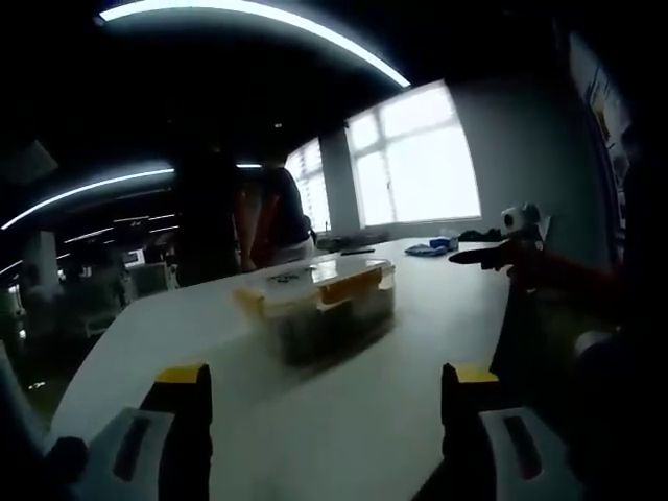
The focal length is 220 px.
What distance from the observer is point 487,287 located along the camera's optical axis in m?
0.385

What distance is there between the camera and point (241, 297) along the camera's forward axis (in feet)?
0.951

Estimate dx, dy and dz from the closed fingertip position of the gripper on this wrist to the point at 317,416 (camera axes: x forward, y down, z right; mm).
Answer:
(33, 81, -8)

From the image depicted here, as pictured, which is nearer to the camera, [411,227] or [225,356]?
[225,356]

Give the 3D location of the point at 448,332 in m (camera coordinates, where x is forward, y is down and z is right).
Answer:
(0.258, 0.093, 0.160)

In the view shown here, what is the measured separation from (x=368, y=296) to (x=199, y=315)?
0.422 meters

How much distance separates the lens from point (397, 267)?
0.731m

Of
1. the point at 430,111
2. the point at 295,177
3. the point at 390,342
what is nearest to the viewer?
the point at 390,342

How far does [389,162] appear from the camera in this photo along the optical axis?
2649mm

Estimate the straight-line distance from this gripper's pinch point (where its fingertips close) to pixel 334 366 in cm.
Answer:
12.9

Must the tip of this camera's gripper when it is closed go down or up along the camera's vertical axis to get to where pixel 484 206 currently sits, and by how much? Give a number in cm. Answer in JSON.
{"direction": "up", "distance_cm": 66.5}

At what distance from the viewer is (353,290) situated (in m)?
0.281

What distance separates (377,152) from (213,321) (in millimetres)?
3013

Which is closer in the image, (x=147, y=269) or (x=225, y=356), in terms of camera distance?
(x=225, y=356)

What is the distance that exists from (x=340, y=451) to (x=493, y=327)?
0.826ft

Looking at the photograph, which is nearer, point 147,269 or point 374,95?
point 147,269

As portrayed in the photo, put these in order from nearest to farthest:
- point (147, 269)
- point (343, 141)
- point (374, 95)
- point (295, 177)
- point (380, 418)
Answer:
point (380, 418) < point (147, 269) < point (374, 95) < point (343, 141) < point (295, 177)

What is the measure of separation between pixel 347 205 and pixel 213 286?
2.786 metres

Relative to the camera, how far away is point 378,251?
1.258 m

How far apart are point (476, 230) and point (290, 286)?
95.39 inches

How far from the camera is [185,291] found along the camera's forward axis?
810 mm

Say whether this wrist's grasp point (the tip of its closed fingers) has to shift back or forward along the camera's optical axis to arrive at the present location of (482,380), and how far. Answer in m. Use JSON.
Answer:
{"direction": "back", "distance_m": 0.055}

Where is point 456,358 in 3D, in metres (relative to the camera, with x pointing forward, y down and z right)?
(0.199, 0.104, 0.139)

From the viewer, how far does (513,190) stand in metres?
1.562

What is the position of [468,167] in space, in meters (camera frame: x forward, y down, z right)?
(1.893, -1.051, 1.499)

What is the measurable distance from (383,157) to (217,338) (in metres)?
2.999

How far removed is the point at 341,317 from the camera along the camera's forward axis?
284 millimetres
